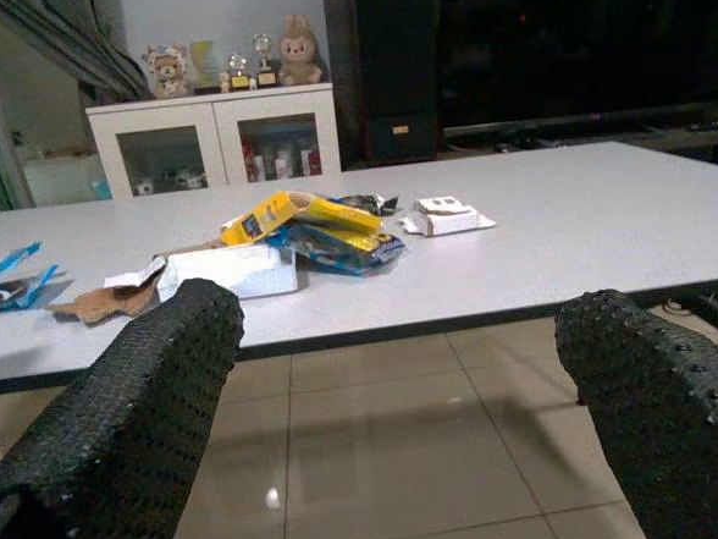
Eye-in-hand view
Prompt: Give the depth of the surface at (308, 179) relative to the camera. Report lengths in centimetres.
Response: Looks like 104 cm.

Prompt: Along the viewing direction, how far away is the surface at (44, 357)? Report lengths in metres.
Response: About 0.45 m.

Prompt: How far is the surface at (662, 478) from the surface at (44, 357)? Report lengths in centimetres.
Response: Straight line: 50 cm.

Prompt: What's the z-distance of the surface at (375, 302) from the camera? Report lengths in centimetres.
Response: 48 cm or so.

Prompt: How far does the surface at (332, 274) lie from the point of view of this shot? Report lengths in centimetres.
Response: I'd estimate 55 cm.

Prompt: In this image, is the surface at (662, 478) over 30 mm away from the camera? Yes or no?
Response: yes

